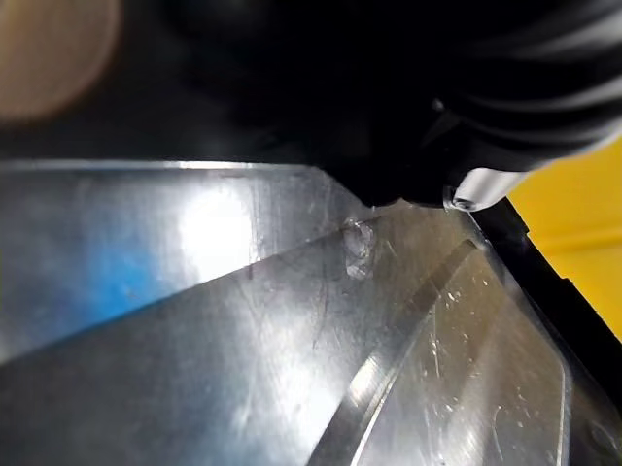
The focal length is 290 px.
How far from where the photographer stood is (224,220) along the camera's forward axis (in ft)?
0.225

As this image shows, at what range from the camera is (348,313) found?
87 millimetres

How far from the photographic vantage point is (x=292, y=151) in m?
0.139

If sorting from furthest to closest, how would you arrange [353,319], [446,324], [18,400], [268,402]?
1. [446,324]
2. [353,319]
3. [268,402]
4. [18,400]

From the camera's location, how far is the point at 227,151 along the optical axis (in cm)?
6.8

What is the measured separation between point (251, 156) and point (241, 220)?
1.6 centimetres

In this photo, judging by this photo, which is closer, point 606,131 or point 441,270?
point 606,131

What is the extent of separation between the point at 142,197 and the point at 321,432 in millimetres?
67

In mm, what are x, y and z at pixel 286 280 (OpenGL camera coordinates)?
(-8, -10, -76)

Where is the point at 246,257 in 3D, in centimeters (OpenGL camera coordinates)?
(-1.8, -0.4, -7.1)

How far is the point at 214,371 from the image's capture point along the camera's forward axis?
0.058 meters

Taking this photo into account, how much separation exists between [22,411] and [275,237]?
0.072m

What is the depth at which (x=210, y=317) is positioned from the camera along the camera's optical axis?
2.38 inches

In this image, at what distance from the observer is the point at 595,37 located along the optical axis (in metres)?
0.042

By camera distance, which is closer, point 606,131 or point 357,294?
point 606,131

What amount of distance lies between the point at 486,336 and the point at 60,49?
0.178 m

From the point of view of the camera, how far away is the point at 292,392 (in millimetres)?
68

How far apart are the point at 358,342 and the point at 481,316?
90mm

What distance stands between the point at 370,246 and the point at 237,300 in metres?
0.055

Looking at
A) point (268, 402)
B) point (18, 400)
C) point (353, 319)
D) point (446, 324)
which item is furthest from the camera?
point (446, 324)

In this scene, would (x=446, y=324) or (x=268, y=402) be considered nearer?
(x=268, y=402)

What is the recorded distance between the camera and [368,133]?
77mm

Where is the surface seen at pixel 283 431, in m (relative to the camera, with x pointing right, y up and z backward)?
(-0.008, -0.042, -0.065)
